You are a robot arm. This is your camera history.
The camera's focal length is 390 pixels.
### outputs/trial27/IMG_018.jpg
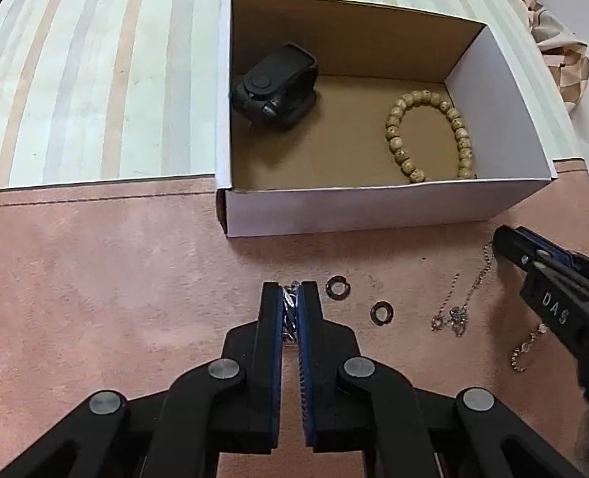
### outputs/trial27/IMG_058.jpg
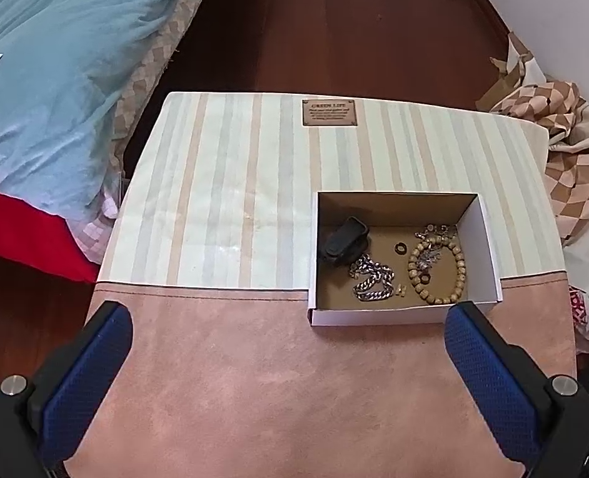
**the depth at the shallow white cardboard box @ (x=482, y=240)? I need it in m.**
0.359 m.

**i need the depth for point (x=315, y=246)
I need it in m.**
0.351 m, roughly.

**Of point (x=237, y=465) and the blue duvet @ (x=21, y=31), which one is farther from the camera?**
The blue duvet @ (x=21, y=31) is the farther one.

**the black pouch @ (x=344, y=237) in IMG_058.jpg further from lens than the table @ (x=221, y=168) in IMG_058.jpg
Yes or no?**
No.

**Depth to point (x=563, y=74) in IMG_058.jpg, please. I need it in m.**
Roughly 0.901 m.

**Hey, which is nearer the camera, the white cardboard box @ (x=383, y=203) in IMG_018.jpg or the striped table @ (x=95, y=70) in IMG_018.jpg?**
The white cardboard box is in front.

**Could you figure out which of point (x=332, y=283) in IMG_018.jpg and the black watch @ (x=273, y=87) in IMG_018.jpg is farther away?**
Looks like point (x=332, y=283) in IMG_018.jpg.

